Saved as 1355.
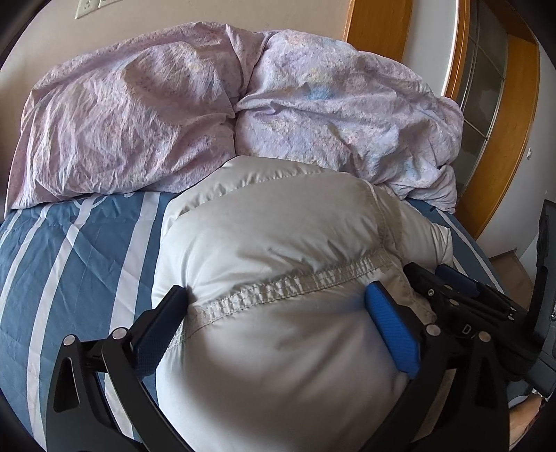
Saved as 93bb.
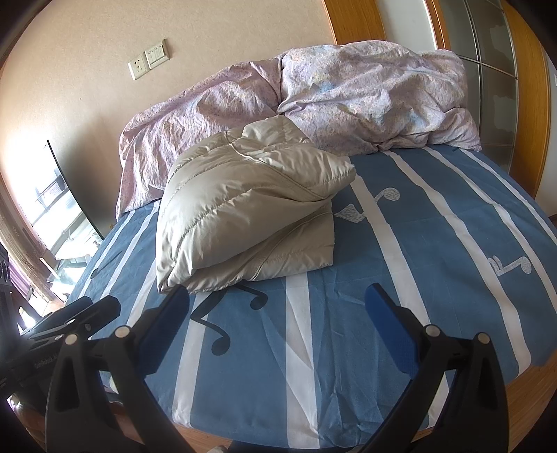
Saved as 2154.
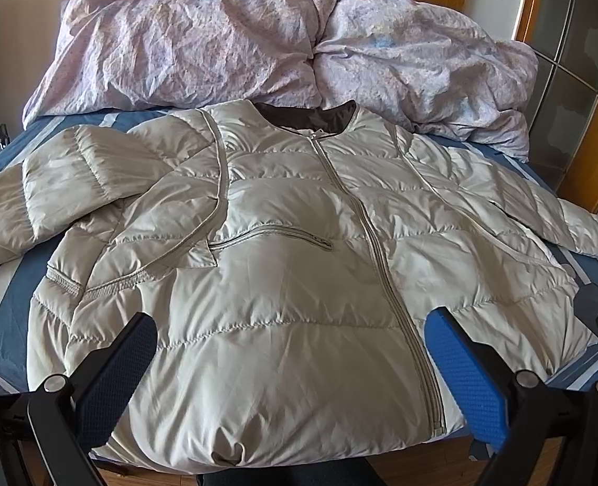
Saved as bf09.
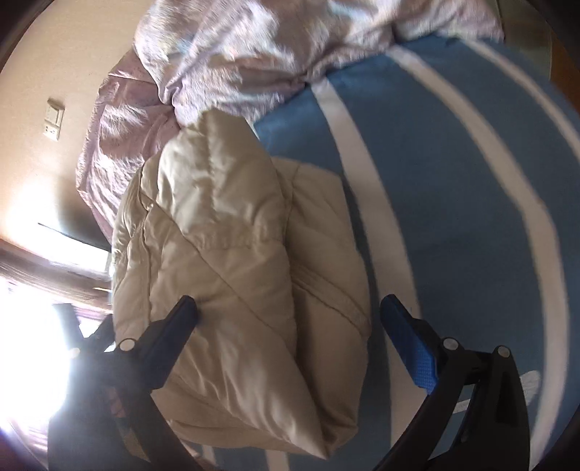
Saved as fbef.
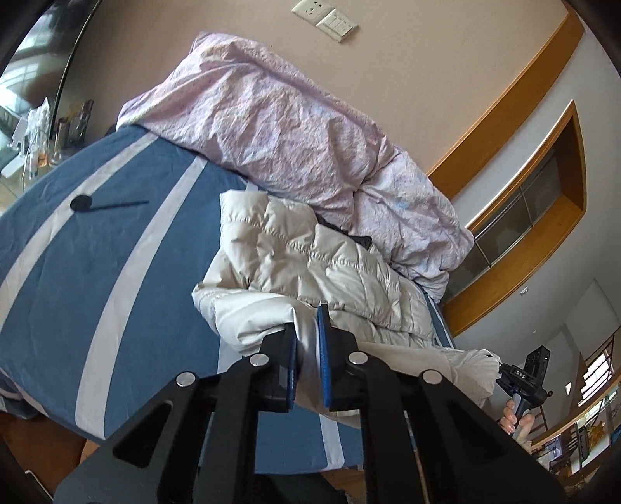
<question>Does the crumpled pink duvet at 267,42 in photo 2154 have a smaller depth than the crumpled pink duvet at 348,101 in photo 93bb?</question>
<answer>No</answer>
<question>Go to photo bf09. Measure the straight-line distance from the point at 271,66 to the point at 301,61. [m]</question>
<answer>0.042 metres</answer>
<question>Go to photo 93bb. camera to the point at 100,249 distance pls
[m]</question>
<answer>0.479 metres</answer>
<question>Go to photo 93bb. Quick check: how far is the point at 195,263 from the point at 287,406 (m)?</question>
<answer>0.176 metres</answer>
